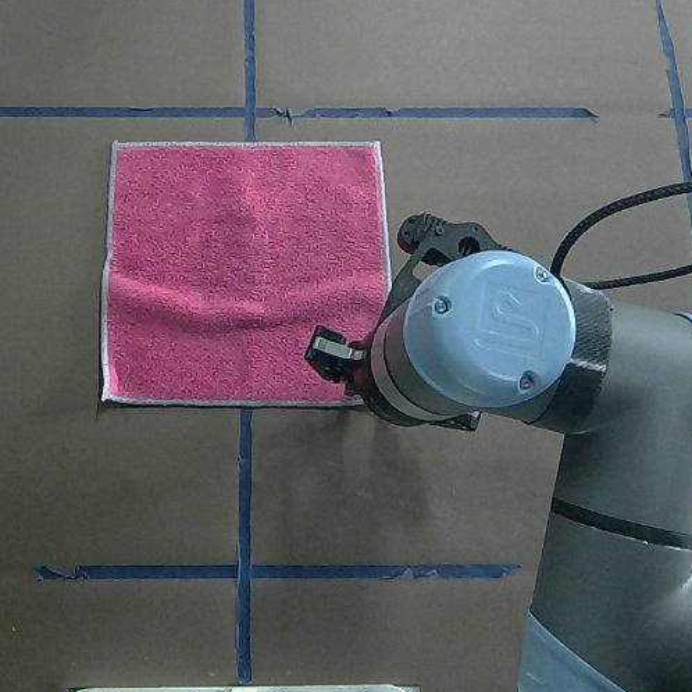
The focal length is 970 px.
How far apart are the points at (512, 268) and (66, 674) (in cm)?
48.8
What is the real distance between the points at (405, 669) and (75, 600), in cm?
25.6
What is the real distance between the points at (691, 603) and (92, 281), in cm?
52.9
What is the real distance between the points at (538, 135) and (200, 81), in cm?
31.6
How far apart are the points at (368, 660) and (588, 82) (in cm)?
54.5
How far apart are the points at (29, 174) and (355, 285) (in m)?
0.309
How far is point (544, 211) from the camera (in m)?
0.865
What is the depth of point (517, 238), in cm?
85.7
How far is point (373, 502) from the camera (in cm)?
77.7
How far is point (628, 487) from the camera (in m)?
0.490
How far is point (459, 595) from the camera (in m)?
0.753
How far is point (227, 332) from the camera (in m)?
0.822
